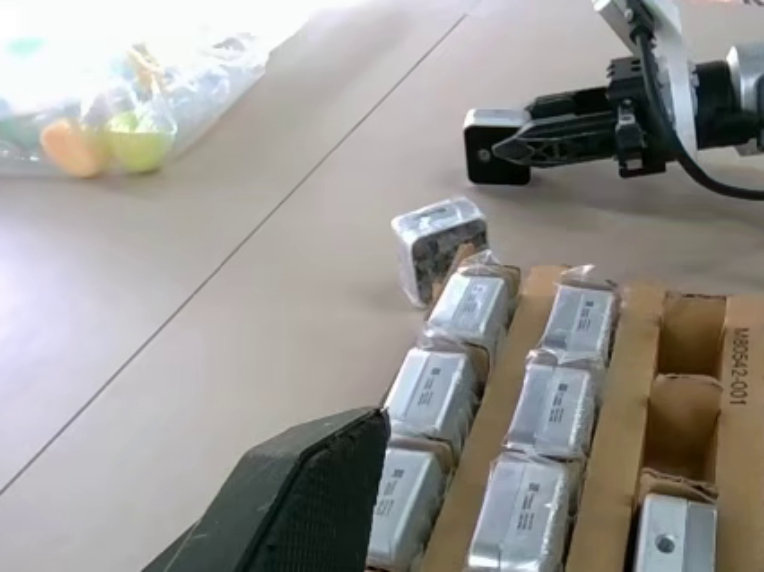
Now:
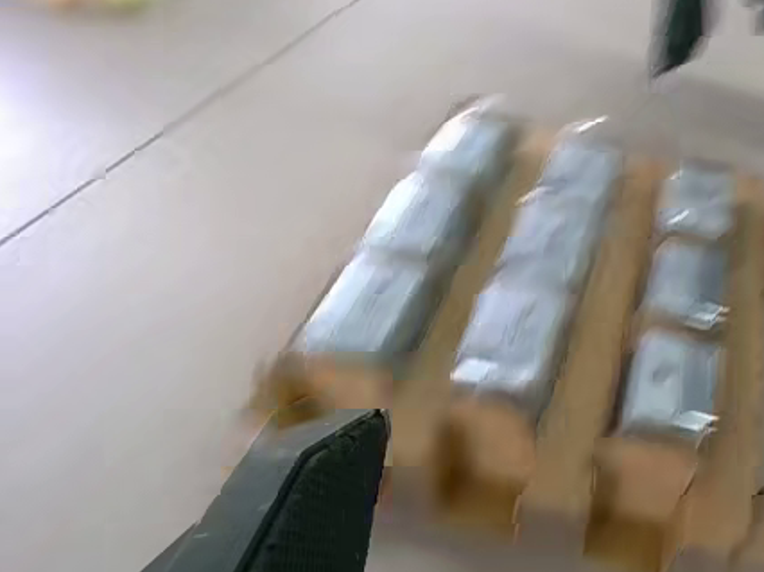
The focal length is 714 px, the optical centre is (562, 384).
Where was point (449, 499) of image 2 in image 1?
out of view
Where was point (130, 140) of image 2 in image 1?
[155, 313]
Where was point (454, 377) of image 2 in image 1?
[468, 570]
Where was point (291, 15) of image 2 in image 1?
[296, 153]
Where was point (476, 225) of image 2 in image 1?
[481, 387]
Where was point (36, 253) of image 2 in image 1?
[78, 448]
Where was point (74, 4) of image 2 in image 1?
[98, 172]
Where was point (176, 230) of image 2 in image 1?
[203, 406]
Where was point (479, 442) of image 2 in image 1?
out of view
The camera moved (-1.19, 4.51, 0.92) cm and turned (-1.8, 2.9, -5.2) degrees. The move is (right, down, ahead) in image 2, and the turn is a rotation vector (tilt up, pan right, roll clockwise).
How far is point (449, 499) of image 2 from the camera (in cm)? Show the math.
In image 1: out of view, so can't triangulate
Depth by eye ≈ 20.3 cm
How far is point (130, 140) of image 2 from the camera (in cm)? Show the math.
In image 1: (155, 313)
Lens distortion: small
With the camera's turn undone = (155, 313) rotated by (1.8, -2.9, 5.2) degrees = (113, 248)
Disparity in y = 248 - 140 = 108 px
Pixels from centre = 248 - 384 = -136 px
Depth = (focal length * move down - pixels from centre * move ahead) / disparity = (714 * 4.51 - (-136) * 0.92) / 108 = (3220.14 - (-125.12)) / 108 = 3345.26 / 108 = 31.0 cm
